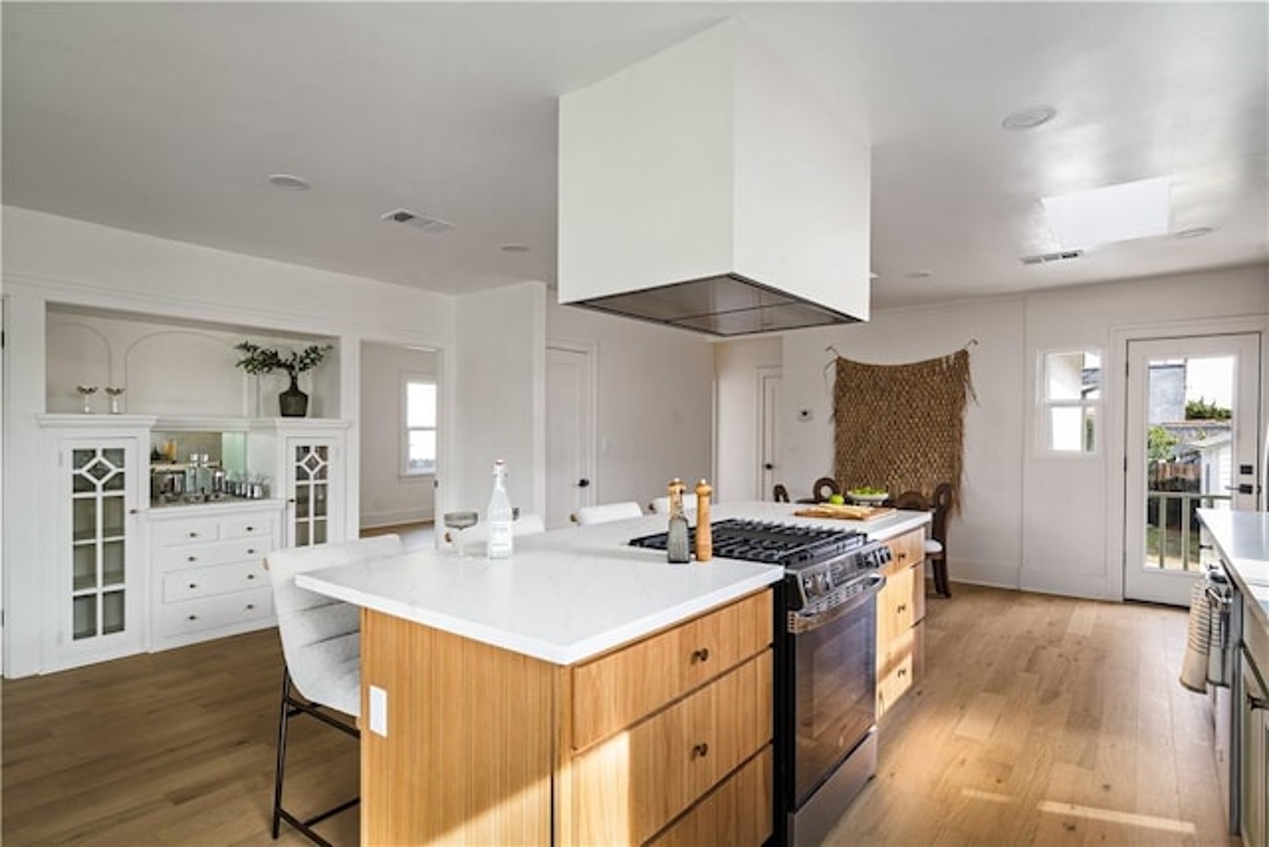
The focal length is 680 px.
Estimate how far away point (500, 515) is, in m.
2.115
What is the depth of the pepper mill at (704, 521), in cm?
211.1
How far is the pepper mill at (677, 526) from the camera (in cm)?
207.2
